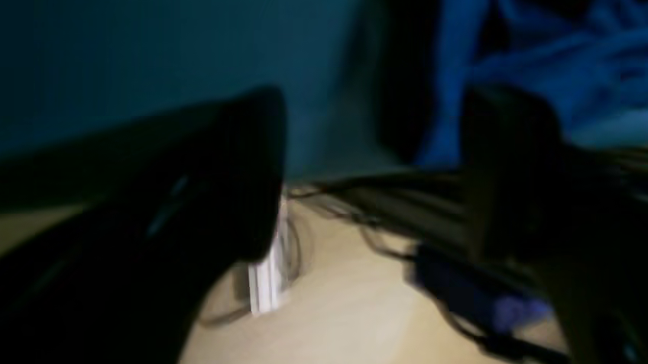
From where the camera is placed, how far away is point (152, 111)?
0.115 meters

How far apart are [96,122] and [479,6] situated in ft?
0.431

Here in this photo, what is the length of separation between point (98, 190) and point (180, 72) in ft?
0.119

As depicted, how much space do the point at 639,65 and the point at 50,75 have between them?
0.244m

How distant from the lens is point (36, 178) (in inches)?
4.30

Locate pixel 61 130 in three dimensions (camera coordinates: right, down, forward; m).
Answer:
(-0.062, -0.013, 0.109)

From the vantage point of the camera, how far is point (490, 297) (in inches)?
12.59

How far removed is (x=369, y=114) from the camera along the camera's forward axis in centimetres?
14.1

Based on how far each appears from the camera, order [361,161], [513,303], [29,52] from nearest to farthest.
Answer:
[29,52]
[361,161]
[513,303]

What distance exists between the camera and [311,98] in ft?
0.432

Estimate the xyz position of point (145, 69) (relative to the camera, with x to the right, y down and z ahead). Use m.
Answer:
(-0.045, -0.029, 0.112)

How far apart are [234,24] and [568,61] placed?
144 mm

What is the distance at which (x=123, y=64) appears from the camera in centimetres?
11.0

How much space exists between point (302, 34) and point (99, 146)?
62 mm

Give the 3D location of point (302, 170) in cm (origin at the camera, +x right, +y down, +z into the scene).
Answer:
(-0.6, -0.4, 13.5)

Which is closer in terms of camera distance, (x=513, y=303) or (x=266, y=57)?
(x=266, y=57)

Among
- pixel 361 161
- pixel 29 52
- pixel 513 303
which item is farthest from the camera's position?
pixel 513 303

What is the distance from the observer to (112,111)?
11.2 centimetres

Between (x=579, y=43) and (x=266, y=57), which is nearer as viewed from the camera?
(x=266, y=57)

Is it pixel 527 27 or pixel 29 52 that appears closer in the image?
pixel 29 52

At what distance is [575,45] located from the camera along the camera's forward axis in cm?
17.0

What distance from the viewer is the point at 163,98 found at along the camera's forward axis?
4.54 inches
